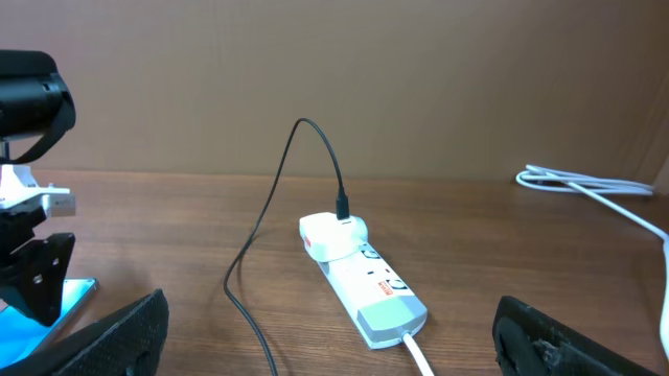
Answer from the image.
Pushing the phone over toward the white adaptor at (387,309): left or right, camera view?
Answer:
Right.
Which answer, left or right, is the true side of the gripper where the phone sits in the camera view?
Answer:
Left.
From the camera's view, does the white adaptor add to the count of things on the gripper's left side?
Answer:
No.
